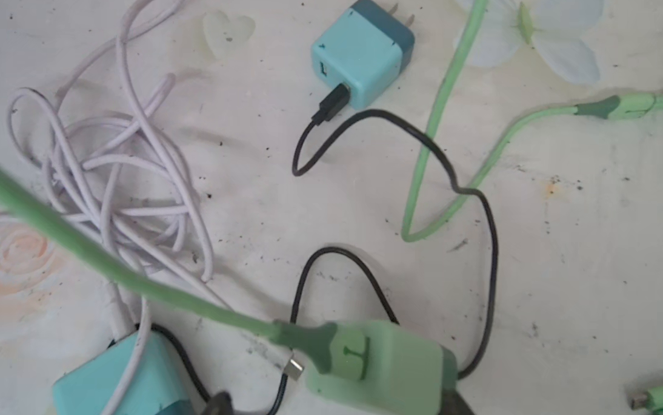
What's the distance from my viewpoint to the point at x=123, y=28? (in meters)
0.220 m

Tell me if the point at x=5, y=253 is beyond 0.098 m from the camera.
Yes

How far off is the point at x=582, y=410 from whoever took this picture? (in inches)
7.4 in

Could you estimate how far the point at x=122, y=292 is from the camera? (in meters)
0.201 m

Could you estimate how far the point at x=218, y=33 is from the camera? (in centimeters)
24.8 cm

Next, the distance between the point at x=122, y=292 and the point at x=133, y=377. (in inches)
2.0 in

